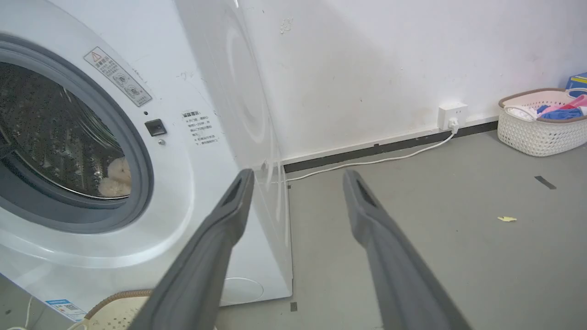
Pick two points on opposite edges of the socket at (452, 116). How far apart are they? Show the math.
Actual size: about 10.8 cm
Edge pixels: (438, 116), (467, 116)
Size in pixels = 467 - 438 = 29 px
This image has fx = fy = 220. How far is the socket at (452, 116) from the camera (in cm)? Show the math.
Distance from the camera = focal length * actual size / size in pixels = 220 * 10.8 / 29 = 81.9 cm
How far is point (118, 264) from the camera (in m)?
0.441
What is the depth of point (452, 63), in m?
0.771
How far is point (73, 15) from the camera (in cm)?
22.0
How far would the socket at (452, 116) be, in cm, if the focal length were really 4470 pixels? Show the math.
Distance from the camera = focal length * actual size / size in pixels = 4470 * 10.8 / 29 = 1664.7 cm
